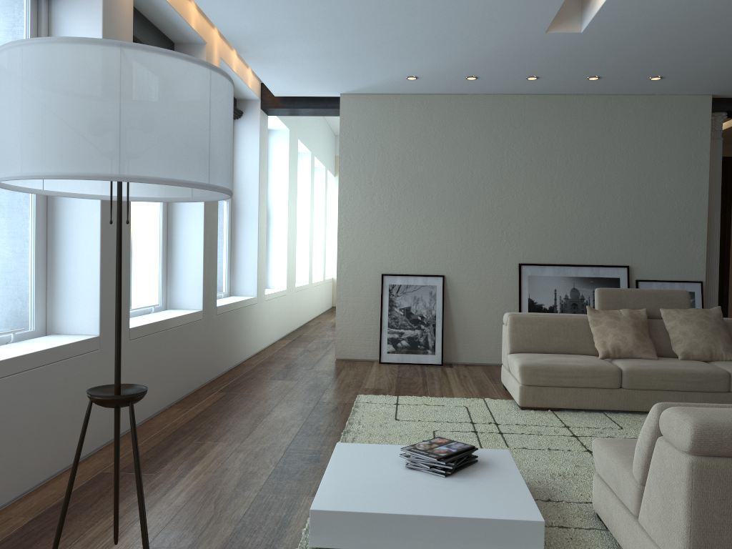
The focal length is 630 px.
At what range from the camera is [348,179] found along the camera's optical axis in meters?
7.12

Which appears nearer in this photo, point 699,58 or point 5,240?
point 5,240

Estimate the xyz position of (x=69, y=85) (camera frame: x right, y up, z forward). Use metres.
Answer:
(-0.77, 0.49, 1.65)

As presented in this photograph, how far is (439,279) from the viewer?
7.05 m

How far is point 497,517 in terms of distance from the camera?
2428 millimetres

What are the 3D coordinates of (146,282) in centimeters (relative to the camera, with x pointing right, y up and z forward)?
(-179, -7, 516)

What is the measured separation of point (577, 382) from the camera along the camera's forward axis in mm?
4814

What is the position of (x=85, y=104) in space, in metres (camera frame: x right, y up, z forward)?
(-0.73, 0.44, 1.65)

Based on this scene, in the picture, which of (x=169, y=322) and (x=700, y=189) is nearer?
(x=169, y=322)

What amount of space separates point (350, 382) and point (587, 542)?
11.5 feet

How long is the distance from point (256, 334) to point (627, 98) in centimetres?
494

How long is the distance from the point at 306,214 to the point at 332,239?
3.43 m

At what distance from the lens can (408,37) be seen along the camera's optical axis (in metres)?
5.25

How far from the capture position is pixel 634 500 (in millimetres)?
2349

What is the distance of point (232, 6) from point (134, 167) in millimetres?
3439

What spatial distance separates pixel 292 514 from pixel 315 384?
2893 mm

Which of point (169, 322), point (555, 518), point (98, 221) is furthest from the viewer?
point (169, 322)

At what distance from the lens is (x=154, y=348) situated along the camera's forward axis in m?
4.53

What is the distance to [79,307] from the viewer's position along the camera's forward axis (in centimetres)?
373

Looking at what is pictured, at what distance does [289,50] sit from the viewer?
5.65m

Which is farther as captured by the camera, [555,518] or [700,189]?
[700,189]

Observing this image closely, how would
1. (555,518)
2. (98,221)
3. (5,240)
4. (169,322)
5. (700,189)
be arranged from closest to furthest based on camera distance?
(555,518), (5,240), (98,221), (169,322), (700,189)

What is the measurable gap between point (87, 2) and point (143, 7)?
3.69ft
